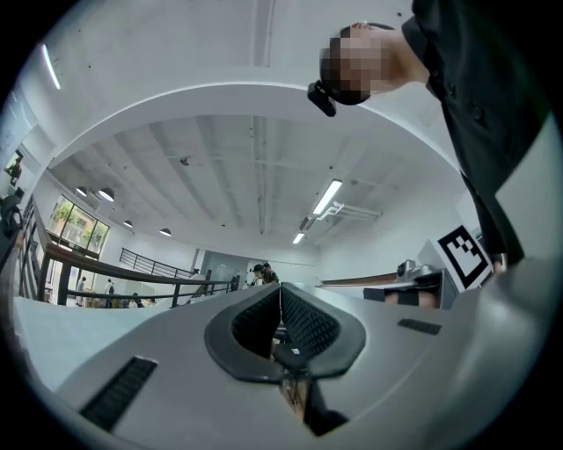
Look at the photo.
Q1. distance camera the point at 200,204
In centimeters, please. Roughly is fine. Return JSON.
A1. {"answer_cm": 467}

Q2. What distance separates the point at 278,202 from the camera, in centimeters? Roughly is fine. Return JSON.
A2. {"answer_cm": 398}

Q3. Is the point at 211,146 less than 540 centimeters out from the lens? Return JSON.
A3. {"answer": true}

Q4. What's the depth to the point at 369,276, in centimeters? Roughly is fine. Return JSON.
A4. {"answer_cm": 285}

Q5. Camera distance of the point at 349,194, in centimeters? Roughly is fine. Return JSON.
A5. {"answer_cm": 306}

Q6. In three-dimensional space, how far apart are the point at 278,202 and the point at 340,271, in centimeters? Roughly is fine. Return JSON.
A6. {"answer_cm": 323}

